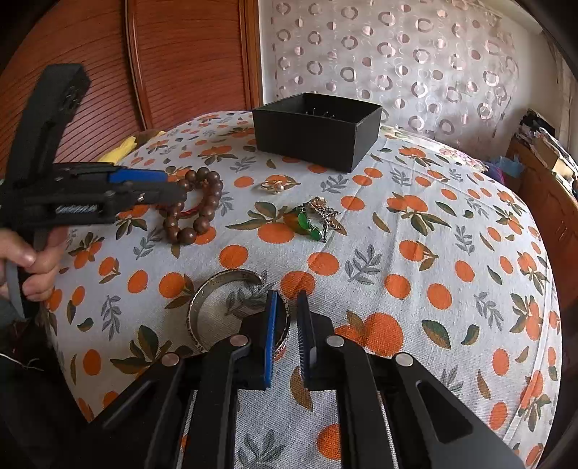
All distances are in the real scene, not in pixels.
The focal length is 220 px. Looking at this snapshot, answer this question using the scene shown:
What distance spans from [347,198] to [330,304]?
107mm

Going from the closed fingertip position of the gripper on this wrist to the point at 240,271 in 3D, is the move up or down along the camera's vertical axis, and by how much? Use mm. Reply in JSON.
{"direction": "up", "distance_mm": 18}

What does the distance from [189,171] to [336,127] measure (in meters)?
0.154

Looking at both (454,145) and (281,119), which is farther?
(454,145)

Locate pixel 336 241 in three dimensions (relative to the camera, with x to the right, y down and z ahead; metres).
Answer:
(0.036, -0.001, 0.161)

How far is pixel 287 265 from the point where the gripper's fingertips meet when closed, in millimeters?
29

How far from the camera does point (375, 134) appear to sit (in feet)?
0.862

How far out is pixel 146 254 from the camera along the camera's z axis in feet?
0.522

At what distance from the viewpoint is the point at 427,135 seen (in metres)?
1.529

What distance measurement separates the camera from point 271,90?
1918 mm

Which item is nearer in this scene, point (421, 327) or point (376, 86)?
point (421, 327)

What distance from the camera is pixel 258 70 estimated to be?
1.732 metres

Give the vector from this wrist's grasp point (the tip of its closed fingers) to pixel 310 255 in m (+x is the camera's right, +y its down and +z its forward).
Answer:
(0.015, -0.028, 0.024)

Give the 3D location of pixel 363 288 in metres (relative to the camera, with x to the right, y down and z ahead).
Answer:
(0.048, 0.029, 0.135)

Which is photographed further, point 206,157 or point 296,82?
point 296,82

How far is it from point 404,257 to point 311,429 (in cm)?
13.0

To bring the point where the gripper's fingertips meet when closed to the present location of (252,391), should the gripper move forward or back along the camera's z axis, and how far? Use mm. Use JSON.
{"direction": "back", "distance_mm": 34}

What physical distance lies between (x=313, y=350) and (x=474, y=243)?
0.615 feet

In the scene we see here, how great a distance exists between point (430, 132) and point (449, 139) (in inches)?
7.93

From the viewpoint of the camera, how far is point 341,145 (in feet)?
0.664

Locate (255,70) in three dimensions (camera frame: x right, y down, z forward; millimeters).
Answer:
(-318, -1712, 1696)

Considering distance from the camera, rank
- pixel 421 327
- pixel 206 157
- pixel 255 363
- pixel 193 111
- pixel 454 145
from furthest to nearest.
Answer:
pixel 454 145
pixel 193 111
pixel 206 157
pixel 421 327
pixel 255 363

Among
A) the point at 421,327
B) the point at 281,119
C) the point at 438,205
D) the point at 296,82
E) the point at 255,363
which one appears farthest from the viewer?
the point at 296,82

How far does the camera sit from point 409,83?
4.243 feet

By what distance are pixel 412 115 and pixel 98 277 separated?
217.0cm

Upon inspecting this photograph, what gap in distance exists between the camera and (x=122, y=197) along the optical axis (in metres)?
0.110

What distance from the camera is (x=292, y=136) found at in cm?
22.6
